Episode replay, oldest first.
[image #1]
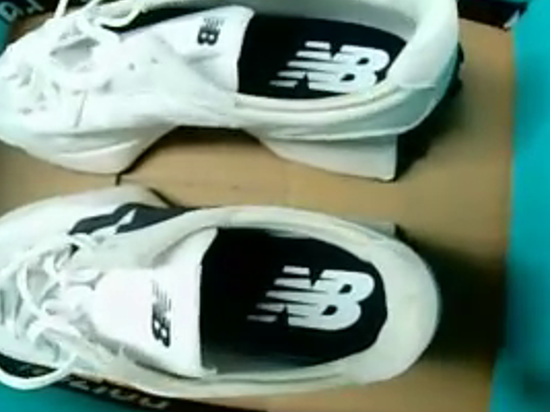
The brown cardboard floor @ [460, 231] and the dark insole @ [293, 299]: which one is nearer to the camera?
The dark insole
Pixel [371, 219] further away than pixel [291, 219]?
Yes
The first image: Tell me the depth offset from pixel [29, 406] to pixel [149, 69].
-29 millimetres
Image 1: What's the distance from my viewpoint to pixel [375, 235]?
162 millimetres
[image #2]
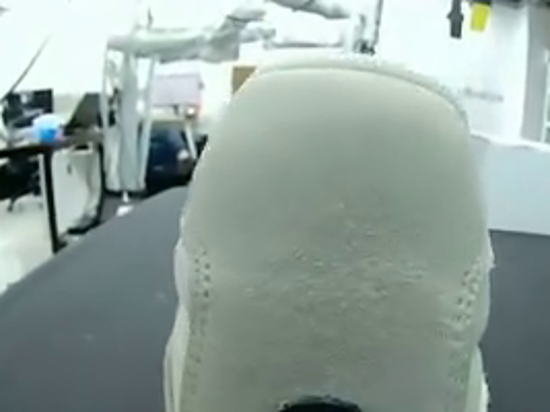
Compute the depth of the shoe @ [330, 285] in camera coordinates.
65 millimetres
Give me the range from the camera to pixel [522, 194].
430 millimetres
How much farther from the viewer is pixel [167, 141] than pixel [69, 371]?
3718 millimetres
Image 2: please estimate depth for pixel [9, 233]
3045 millimetres
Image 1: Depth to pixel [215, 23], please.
189 millimetres
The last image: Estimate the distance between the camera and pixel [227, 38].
1680 millimetres
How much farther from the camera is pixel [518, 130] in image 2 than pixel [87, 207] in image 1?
4314 millimetres
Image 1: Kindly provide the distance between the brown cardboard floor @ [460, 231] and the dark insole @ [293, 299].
112 millimetres
